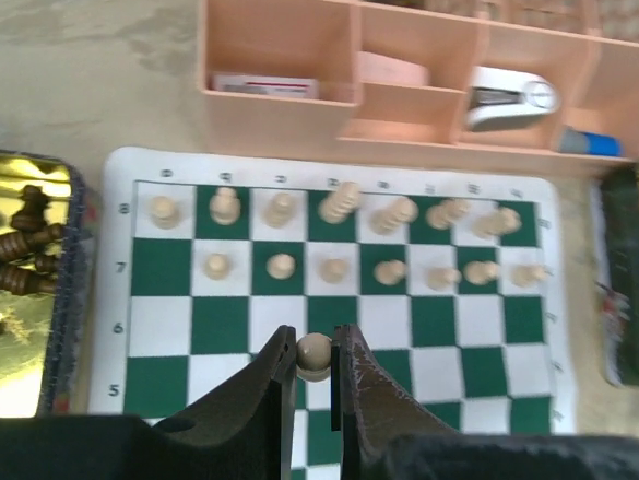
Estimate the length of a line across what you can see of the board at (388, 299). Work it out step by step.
Actual span: about 33.3 cm
Edges: (96, 281), (565, 311)
Span in the image = sqrt((565 - 96)^2 + (311 - 281)^2) = 470 px
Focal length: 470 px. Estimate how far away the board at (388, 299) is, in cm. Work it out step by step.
Distance from the camera = focal length * actual span / span in the image = 470 * 33.3 / 470 = 33.3 cm
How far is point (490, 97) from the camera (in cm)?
32.2
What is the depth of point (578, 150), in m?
0.353
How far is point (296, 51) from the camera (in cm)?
29.9
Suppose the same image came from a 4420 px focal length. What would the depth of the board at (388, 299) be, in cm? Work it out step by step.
Distance from the camera = focal length * actual span / span in the image = 4420 * 33.3 / 470 = 313.2 cm
